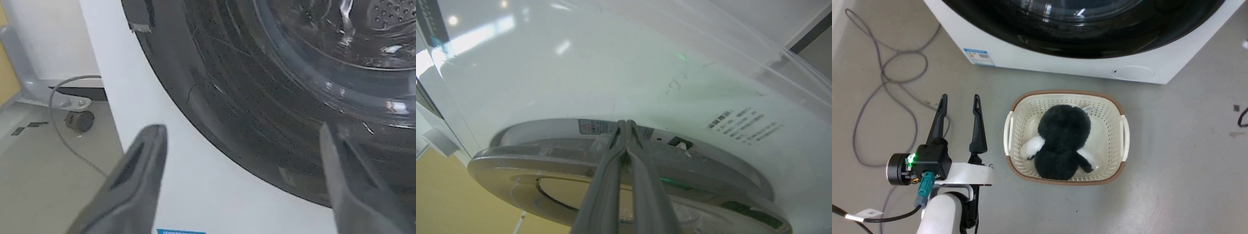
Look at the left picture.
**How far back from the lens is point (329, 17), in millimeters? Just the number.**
354

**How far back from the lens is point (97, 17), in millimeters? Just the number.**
360

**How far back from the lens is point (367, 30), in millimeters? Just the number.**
356

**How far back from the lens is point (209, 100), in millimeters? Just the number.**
352

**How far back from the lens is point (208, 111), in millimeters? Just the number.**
358

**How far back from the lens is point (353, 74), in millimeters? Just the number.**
370

